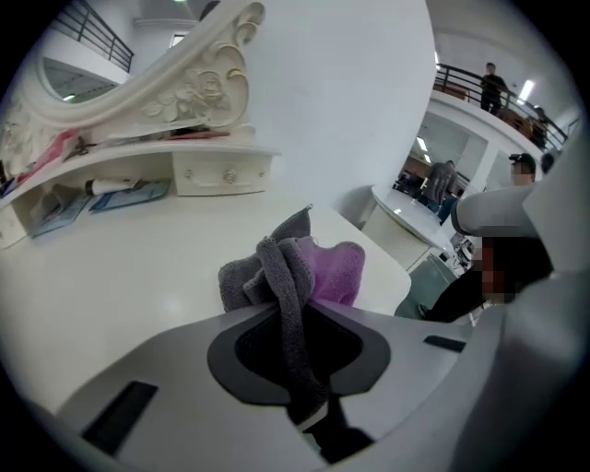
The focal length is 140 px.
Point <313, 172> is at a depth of 523 millimeters.
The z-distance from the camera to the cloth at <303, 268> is 103 millimeters.
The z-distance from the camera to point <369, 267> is 190 millimeters.
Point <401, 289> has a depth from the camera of 171 millimeters.
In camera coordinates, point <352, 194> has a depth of 793 millimeters.
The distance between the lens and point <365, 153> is 614 millimeters.
